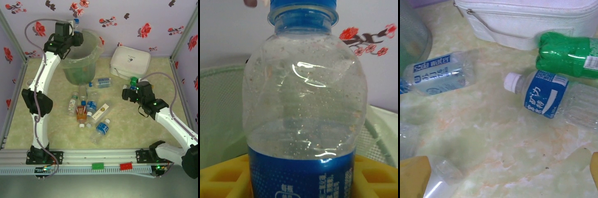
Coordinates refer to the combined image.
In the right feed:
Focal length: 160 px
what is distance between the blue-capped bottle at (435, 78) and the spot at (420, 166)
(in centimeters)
22 cm
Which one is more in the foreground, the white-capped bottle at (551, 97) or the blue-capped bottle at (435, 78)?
the white-capped bottle
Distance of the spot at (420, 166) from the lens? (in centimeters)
9 cm
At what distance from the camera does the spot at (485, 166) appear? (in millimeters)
255 mm
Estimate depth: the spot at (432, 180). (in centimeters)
24 cm
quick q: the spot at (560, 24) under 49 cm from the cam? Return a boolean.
true
